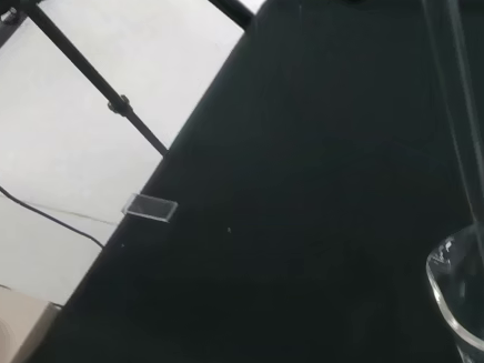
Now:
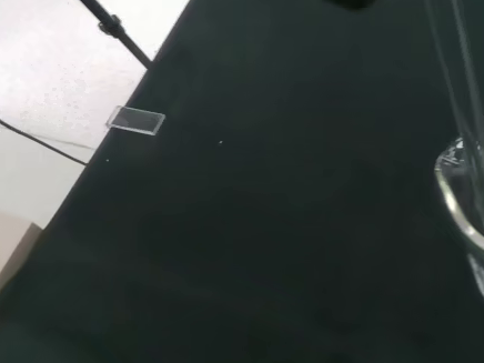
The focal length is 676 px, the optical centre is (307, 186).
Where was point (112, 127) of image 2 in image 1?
[128, 213]
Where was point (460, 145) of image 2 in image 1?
[448, 245]
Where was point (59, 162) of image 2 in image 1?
[60, 233]
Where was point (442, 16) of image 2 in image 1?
[430, 117]
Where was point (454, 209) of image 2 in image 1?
[440, 303]
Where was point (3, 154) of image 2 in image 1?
[5, 224]
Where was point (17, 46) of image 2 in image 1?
[23, 118]
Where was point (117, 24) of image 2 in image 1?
[125, 104]
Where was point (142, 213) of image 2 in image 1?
[154, 296]
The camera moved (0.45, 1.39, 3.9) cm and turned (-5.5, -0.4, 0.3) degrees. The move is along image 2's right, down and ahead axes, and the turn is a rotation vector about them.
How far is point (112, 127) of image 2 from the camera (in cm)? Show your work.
Match in image 1: (128, 213)
Lens distortion: small
Corrected for the turn = (128, 213) rotated by (5.5, 0.4, -0.3) degrees = (133, 149)
Shift in y = 149 - 127 = 22 px
Pixels from centre = 149 - 186 = -37 px
Depth = (focal length · move down - pixels from centre · move ahead) / shift = (676 · 1.39 - (-37) · 3.9) / 22 = (939.64 - (-144.3)) / 22 = 1083.94 / 22 = 49.3 cm
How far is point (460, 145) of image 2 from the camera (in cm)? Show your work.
Match in image 1: (448, 245)
Lens distortion: small
Corrected for the turn = (448, 245) rotated by (5.5, 0.4, -0.3) degrees = (453, 179)
Shift in y = 179 - 145 = 34 px
Pixels from centre = 179 - 186 = -7 px
Depth = (focal length · move down - pixels from centre · move ahead) / shift = (676 · 1.39 - (-7) · 3.9) / 34 = (939.64 - (-27.3)) / 34 = 966.94 / 34 = 28.4 cm
